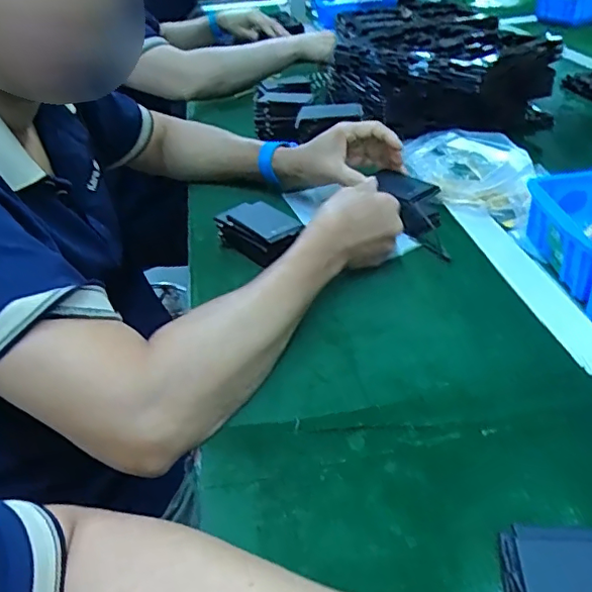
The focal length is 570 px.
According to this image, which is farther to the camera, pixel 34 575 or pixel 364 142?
pixel 364 142

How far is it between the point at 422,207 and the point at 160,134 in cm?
34.6

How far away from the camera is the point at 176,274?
129.2cm

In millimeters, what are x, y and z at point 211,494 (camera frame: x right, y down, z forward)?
(-55, 129, 369)

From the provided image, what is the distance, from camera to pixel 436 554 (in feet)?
1.062

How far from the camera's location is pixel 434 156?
0.722 m

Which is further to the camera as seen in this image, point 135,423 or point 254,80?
point 254,80

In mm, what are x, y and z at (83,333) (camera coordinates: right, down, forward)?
(-137, 24, 368)

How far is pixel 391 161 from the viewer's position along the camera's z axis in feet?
2.146

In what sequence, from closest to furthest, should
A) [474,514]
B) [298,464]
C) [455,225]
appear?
[474,514] → [298,464] → [455,225]

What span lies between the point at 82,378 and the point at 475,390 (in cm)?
27.8

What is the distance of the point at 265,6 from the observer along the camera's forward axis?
2.121 m

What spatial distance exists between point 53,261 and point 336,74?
2.229 feet

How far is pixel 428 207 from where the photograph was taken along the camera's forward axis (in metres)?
0.633

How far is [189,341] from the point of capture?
1.265 feet

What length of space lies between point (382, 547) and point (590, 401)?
0.197m

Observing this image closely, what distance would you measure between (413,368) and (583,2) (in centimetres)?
143.8

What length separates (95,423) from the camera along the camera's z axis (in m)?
0.364

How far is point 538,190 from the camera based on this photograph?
573 mm

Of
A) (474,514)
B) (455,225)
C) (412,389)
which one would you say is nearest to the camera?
(474,514)

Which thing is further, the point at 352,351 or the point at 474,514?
the point at 352,351

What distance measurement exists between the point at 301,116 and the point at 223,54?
12.50 inches

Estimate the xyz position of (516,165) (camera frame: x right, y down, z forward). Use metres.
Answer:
(0.237, -0.140, 0.611)
